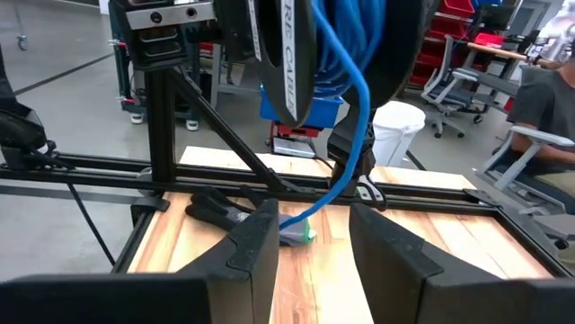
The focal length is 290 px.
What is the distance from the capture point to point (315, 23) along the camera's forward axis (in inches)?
2.98

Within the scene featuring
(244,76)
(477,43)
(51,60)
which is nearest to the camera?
(244,76)

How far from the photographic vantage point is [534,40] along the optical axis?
2819 mm

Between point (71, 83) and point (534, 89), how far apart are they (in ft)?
11.882

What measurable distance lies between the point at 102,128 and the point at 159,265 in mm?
2176

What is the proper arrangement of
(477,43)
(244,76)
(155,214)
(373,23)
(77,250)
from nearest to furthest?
(373,23), (155,214), (77,250), (244,76), (477,43)

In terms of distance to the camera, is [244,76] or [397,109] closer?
[397,109]

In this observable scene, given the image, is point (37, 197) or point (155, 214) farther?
point (37, 197)

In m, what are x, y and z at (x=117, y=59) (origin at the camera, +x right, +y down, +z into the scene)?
(-1.245, -0.753, 2.095)

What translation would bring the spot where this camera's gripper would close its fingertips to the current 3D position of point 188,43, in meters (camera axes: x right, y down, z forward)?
(-0.073, -0.093, 0.071)

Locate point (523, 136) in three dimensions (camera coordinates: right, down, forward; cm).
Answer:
(120.5, -14.0, 148.1)

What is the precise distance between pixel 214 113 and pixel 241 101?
258.8 centimetres

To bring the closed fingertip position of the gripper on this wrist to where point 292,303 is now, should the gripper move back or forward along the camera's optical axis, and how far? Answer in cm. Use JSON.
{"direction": "forward", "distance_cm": 28.7}

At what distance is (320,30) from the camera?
0.253 ft

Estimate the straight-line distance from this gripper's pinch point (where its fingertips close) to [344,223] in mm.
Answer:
468

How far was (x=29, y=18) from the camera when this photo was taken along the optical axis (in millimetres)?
4576

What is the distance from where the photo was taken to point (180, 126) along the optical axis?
2359 millimetres

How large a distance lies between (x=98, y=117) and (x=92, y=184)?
2137mm

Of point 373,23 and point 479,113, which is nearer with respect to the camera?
point 373,23

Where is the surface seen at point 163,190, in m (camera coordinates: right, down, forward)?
(-0.235, 0.050, 0.546)

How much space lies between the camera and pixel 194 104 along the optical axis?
47.6 centimetres

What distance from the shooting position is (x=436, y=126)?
11.133ft

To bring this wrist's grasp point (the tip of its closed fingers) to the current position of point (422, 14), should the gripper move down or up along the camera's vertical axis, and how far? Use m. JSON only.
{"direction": "up", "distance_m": 0.056}

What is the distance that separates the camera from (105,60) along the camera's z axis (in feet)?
11.504

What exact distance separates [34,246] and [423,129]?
3.515m

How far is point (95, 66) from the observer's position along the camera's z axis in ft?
10.733

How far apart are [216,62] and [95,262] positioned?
5.188 ft
